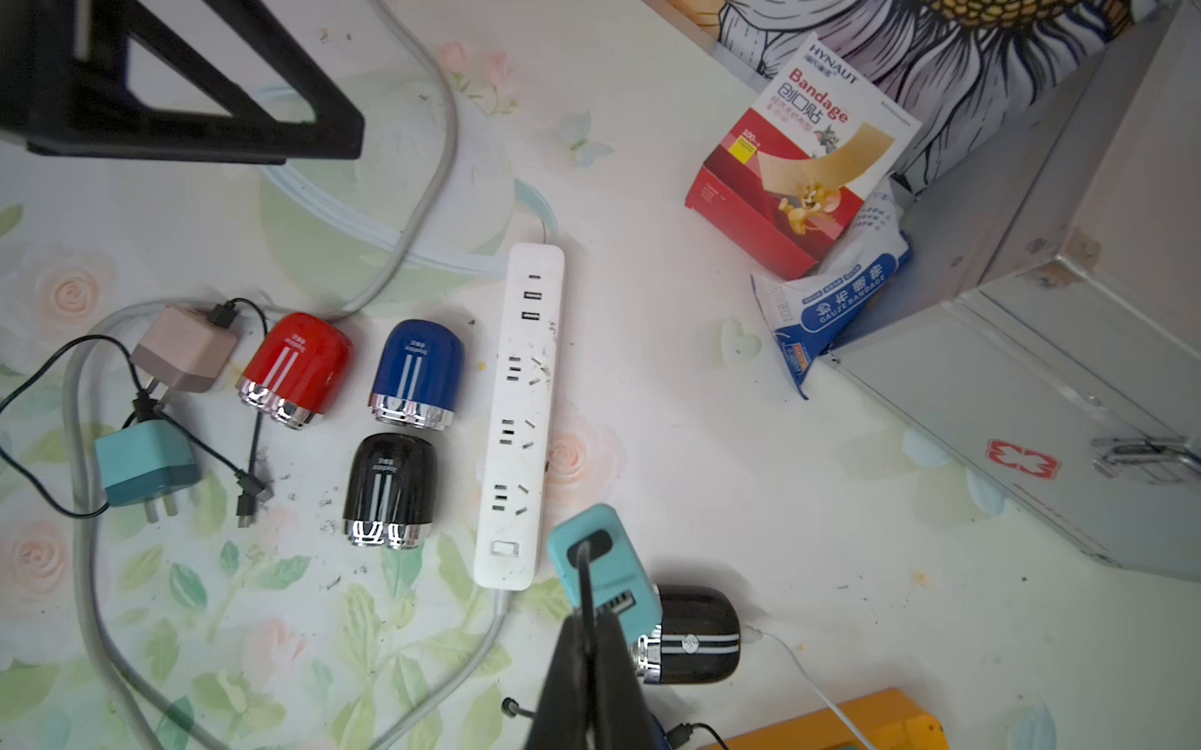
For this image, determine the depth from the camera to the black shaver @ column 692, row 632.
About 27.0 cm.
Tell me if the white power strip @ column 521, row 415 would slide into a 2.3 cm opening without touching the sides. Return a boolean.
False
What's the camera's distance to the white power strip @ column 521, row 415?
About 28.9 cm.
